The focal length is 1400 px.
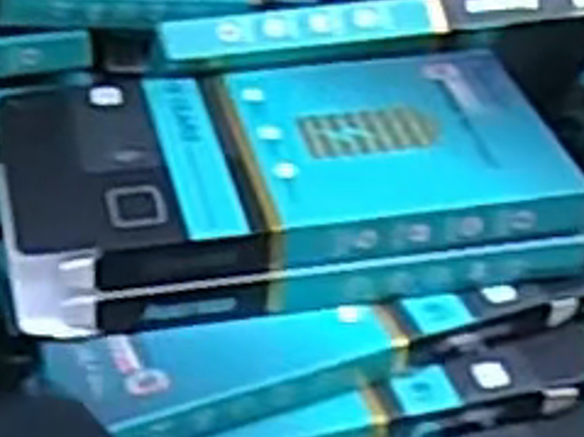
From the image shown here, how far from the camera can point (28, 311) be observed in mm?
357

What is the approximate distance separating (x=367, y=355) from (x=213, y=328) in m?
0.04

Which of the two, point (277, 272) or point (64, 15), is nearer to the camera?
point (277, 272)

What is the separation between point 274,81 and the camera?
16.13 inches

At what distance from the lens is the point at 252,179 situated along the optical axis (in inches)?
14.54

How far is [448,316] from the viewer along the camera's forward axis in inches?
14.82

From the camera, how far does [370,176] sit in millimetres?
376

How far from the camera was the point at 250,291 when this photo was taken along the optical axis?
366 millimetres

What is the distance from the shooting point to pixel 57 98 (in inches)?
15.55

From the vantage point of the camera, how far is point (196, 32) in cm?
40.6

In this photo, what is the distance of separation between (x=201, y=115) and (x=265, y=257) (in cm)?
5.5

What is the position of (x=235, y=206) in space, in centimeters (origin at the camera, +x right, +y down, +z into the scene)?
(-1.4, -0.3, 36.2)

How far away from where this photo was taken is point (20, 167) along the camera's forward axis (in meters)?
0.37

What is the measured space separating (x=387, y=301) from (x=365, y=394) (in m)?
0.03

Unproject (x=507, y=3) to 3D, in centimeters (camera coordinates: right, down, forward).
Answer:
(6.6, -6.6, 43.5)

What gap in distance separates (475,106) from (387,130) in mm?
30

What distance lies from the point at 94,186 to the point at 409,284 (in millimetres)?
87

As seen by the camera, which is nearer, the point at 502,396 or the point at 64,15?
the point at 502,396

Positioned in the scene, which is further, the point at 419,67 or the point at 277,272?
the point at 419,67

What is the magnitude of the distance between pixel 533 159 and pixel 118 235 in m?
0.12

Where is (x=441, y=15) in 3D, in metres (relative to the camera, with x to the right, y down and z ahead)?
(0.045, -0.062, 0.429)
